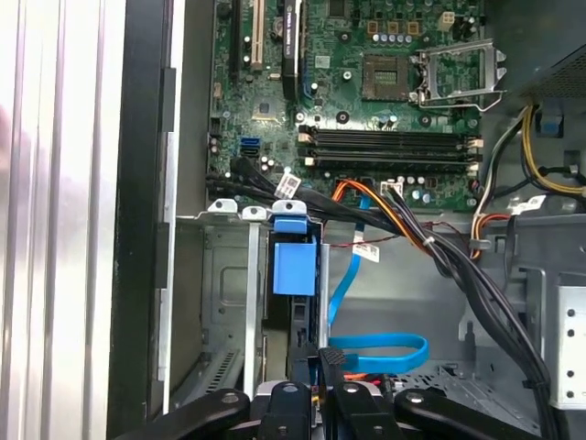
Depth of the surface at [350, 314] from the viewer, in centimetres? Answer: about 34.1 centimetres
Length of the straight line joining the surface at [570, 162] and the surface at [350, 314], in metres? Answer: about 0.250 metres
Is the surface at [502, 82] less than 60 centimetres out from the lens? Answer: yes
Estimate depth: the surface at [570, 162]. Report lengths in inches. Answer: about 13.2 inches
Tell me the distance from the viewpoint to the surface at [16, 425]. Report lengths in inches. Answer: about 13.3 inches
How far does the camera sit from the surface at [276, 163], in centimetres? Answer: about 32.6 centimetres
